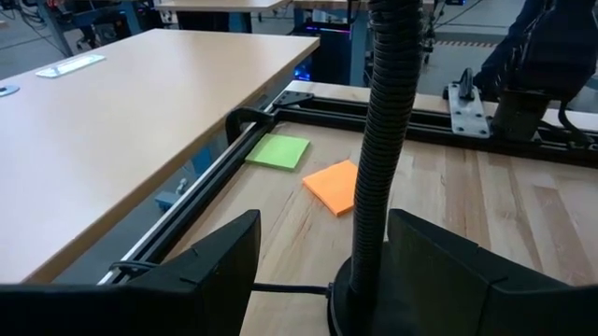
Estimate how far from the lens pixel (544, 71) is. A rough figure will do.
Roughly 0.35 meters.
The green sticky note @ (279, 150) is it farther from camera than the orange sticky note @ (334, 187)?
Yes.
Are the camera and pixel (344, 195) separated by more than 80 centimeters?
No.
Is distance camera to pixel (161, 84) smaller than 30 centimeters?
No.
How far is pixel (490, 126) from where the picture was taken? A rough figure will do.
Roughly 0.45 meters.
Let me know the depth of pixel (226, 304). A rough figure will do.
Roughly 0.07 meters.
